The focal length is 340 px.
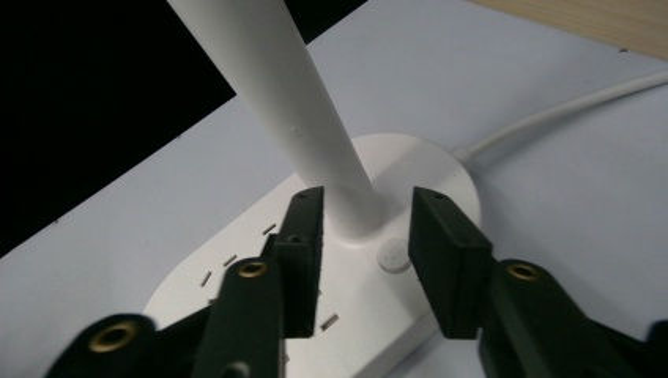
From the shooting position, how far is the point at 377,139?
0.18 metres

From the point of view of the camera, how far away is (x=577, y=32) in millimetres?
216

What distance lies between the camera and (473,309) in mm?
73

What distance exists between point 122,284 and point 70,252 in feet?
0.26

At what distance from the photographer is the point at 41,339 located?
0.755 feet

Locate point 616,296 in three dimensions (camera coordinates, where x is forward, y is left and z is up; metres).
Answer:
(0.131, -0.109, -0.042)

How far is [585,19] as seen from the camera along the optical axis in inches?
8.39

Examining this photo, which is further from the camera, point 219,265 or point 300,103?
point 219,265

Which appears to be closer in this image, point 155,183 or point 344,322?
point 344,322

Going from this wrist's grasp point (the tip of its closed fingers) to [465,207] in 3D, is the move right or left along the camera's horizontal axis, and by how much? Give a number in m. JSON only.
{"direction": "right", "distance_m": 0.046}

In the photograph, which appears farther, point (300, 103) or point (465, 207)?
point (465, 207)

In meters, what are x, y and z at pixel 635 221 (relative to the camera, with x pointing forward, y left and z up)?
(0.143, -0.127, -0.014)

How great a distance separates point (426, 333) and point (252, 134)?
19.8 cm

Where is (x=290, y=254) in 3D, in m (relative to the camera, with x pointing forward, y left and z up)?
(0.070, 0.009, -0.013)

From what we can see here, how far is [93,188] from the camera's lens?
1.110 feet

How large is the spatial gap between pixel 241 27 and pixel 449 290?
0.07 m

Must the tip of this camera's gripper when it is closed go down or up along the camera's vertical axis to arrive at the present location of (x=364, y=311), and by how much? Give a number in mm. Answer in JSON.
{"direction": "down", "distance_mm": 41}

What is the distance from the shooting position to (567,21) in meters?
0.22

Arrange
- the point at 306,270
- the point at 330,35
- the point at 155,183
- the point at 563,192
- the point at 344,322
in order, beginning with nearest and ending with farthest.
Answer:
1. the point at 306,270
2. the point at 344,322
3. the point at 563,192
4. the point at 155,183
5. the point at 330,35

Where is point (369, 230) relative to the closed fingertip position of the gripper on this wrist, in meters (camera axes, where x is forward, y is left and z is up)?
(0.035, -0.007, -0.012)

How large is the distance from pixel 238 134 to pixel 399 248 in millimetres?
187

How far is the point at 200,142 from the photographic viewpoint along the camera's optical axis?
29.3 cm

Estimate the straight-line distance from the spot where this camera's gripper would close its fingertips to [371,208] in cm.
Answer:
2.9

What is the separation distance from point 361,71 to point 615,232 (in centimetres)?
19.4

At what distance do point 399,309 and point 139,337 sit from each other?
0.10m

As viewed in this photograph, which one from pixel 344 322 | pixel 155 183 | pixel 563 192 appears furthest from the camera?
pixel 155 183

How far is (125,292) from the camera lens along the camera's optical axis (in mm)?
226
